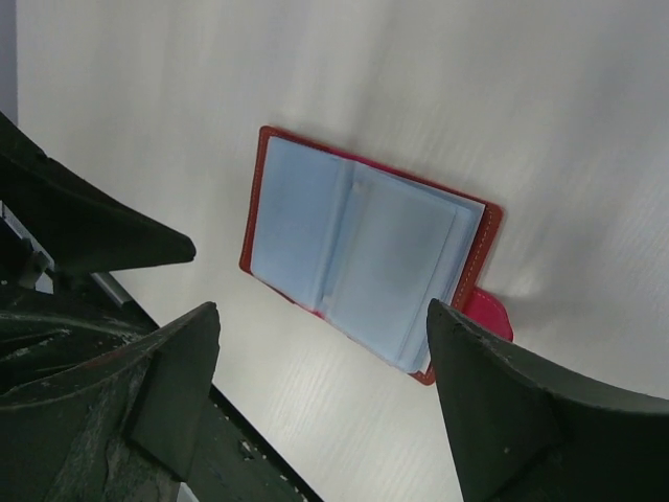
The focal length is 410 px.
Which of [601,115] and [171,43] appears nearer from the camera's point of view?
[601,115]

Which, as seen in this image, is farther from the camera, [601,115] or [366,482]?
[366,482]

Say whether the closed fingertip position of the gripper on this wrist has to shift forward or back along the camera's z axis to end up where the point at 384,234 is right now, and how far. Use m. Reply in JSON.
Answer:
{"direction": "forward", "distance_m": 0.070}

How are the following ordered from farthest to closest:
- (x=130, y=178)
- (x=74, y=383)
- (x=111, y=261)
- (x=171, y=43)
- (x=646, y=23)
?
(x=130, y=178), (x=171, y=43), (x=111, y=261), (x=646, y=23), (x=74, y=383)

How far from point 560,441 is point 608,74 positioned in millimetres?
152

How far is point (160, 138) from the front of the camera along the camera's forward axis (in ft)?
1.126

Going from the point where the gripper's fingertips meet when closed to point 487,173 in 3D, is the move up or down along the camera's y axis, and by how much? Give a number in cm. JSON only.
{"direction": "up", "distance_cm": 5.8}

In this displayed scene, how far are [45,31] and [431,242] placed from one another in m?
0.495

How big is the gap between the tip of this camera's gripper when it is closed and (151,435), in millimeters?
73

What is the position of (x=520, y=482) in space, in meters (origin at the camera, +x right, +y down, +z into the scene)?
(0.036, 0.044, 0.078)

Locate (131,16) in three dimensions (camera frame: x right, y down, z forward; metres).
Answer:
(-0.171, -0.201, 0.341)

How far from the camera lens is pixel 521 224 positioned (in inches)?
7.26

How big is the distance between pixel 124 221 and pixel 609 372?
23.3 centimetres

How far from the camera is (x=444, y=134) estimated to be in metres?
0.199

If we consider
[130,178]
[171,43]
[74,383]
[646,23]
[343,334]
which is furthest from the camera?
[130,178]

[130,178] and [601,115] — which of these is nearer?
[601,115]

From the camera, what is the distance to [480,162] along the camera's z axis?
191mm

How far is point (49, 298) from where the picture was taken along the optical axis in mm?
166

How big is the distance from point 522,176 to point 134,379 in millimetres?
169

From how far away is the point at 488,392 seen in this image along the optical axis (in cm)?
9.3

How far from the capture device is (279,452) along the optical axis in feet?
1.036

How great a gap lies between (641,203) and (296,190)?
0.172 m

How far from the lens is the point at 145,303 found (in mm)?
404

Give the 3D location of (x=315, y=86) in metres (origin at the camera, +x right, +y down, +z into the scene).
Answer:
(-0.011, -0.099, 0.240)

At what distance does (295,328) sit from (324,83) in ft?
0.522

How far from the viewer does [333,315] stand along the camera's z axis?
0.809 feet

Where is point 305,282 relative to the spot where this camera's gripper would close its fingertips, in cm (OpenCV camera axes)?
(-1.4, -0.2, 10.9)
